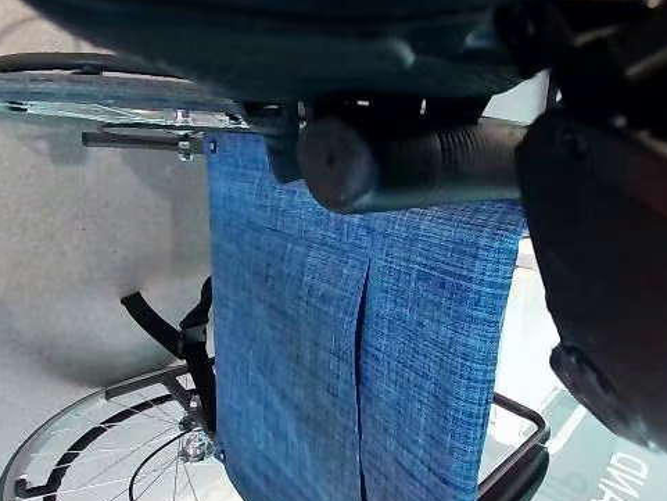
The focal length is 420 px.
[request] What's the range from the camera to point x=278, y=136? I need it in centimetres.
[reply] 12 cm.
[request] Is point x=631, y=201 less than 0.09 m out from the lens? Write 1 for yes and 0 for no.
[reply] 1
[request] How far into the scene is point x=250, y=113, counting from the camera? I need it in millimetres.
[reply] 116 mm.
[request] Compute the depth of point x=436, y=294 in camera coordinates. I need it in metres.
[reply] 0.24 m.
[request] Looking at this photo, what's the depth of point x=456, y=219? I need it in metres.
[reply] 0.23 m.
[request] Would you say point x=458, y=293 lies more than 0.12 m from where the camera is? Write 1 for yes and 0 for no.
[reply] 1
